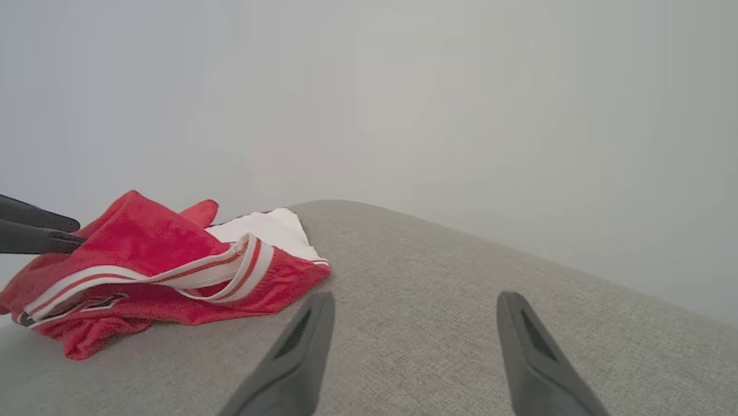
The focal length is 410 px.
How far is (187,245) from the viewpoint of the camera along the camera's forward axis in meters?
0.303

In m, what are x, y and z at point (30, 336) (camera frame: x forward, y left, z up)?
(0.338, 0.262, -0.100)

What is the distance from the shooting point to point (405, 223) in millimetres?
421

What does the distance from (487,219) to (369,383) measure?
1.194 feet

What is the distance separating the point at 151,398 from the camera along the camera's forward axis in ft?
0.802

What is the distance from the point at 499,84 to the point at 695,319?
1.043ft

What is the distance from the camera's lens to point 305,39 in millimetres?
714

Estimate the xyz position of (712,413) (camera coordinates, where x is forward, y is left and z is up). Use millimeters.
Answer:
(176, -164, -98)

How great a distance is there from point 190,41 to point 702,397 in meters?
0.947

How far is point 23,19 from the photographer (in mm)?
768

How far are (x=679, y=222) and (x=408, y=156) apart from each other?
35.4 cm

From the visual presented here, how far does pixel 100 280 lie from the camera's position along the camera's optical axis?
27.5 centimetres

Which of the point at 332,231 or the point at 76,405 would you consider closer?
the point at 76,405

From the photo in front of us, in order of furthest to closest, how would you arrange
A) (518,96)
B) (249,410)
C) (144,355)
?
(518,96)
(144,355)
(249,410)

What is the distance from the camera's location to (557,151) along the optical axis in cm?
44.3

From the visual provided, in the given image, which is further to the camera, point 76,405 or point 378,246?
point 378,246

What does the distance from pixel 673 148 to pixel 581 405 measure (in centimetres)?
38.7

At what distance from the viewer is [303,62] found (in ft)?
2.417

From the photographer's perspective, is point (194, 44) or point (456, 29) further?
point (194, 44)

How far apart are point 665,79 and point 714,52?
0.131 feet

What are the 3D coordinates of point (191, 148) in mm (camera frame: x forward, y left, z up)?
(921, 369, 124)

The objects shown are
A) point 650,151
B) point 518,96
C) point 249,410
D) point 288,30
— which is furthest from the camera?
point 288,30

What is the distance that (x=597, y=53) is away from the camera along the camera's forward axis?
0.382 meters
